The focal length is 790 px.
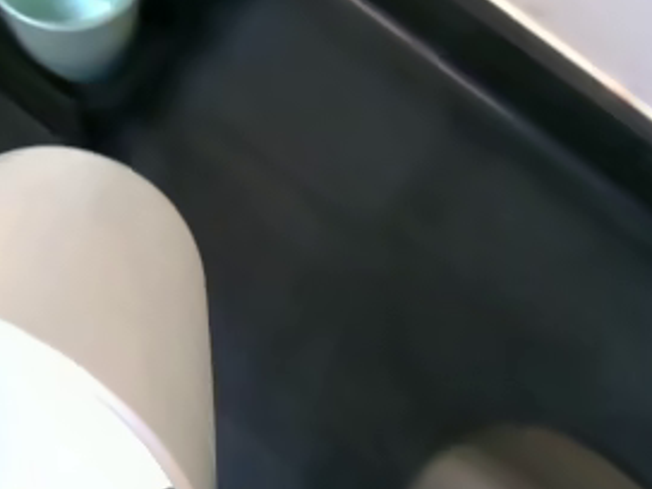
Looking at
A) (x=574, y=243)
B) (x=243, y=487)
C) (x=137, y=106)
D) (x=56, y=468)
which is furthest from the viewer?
(x=574, y=243)

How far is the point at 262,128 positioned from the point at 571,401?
0.221 m

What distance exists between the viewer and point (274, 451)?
0.398m

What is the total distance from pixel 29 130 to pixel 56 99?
2.7 cm

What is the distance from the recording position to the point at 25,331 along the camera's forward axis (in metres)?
0.068

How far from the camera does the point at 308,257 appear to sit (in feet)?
1.389

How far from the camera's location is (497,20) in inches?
16.95

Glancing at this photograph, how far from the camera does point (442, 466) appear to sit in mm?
416

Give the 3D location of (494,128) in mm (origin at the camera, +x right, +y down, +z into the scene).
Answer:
(93, -65, 464)

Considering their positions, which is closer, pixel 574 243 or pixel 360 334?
pixel 360 334

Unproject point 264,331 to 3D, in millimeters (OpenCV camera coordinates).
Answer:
(-33, 46, 410)

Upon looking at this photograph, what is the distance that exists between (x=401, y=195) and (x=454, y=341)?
84mm

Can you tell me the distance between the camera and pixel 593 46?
0.422m

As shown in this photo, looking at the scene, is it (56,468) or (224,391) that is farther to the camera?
(224,391)

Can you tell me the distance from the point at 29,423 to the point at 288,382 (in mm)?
280

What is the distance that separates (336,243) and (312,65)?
0.334ft

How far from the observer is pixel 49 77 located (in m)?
0.391

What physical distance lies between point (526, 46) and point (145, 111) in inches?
8.01

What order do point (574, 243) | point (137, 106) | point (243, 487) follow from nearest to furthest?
point (243, 487) → point (137, 106) → point (574, 243)

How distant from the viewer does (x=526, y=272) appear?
449 mm

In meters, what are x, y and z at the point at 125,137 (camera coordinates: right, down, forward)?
(-0.109, -0.058, 0.415)

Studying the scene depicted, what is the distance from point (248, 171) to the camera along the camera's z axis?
426 millimetres

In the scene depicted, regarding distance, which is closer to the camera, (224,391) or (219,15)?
(224,391)
